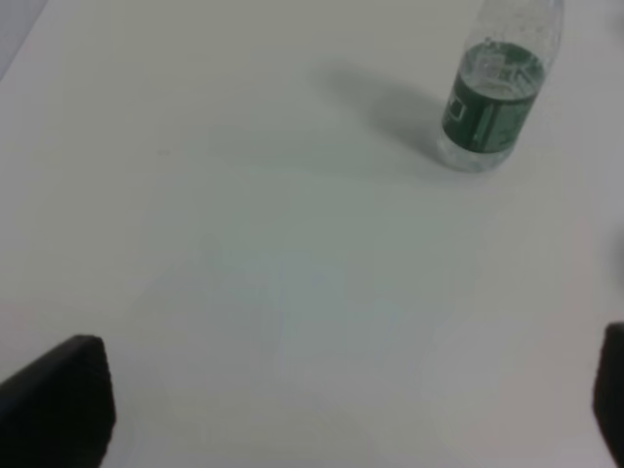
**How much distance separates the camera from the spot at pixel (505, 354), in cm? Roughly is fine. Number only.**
33

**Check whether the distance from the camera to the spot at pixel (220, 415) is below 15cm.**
no

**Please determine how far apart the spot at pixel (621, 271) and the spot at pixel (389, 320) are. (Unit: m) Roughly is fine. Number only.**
0.16

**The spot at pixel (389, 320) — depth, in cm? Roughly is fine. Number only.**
34

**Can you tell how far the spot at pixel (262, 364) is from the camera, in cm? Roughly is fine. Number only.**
32

